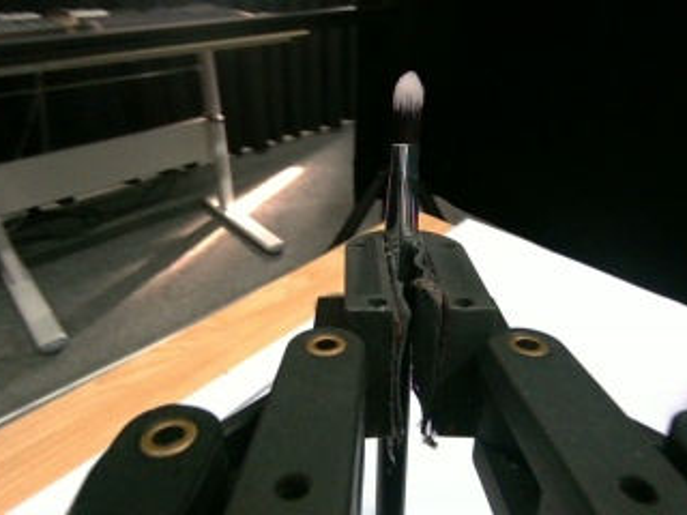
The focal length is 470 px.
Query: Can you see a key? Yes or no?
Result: No.
Query: Please report the distance between the lens and the brush. Report lengths in m. If something is missing from the image, reply 'missing'.
Result: 0.1 m.
